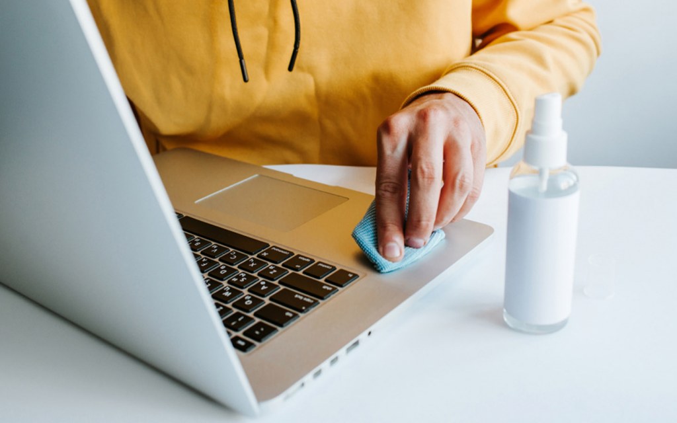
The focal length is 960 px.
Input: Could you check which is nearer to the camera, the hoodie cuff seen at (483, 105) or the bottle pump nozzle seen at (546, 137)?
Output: The bottle pump nozzle
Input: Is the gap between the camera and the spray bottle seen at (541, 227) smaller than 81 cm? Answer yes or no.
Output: Yes
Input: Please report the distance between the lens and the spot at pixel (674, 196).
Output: 76.3 cm
